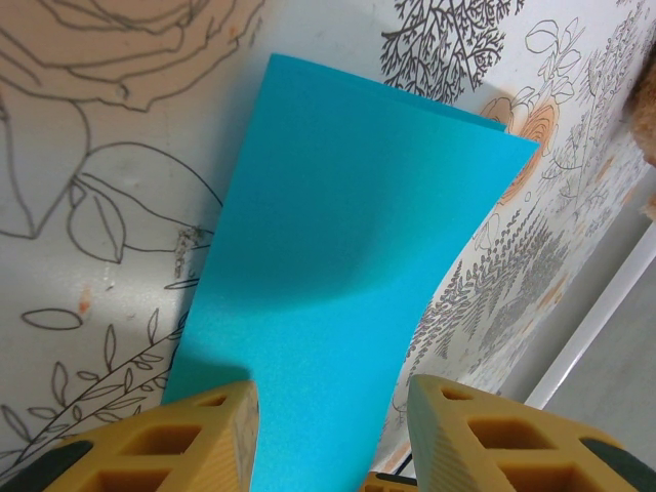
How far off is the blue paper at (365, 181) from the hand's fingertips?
The gap from the gripper tips to the blue paper is around 50 mm.

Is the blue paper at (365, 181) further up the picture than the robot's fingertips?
Yes.

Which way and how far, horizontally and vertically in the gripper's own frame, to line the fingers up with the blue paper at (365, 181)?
The alignment correction needed for the blue paper at (365, 181) in the tool frame is 6 mm right and 49 mm up.

